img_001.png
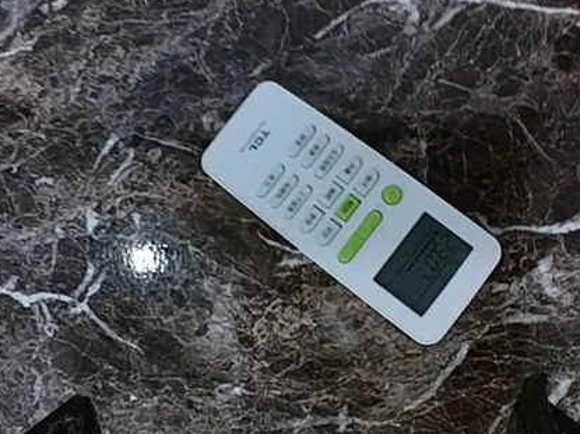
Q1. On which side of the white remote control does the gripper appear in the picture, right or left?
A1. left

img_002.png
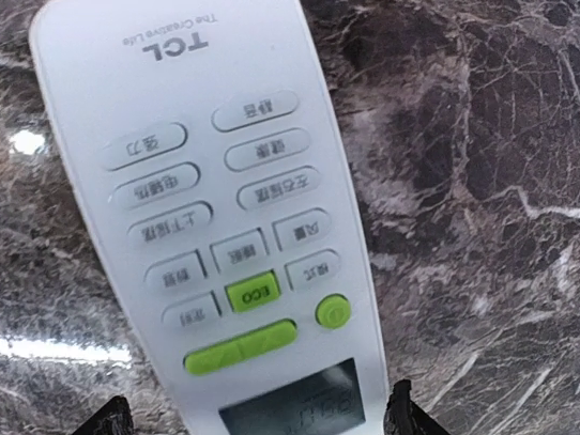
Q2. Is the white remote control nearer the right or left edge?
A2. left

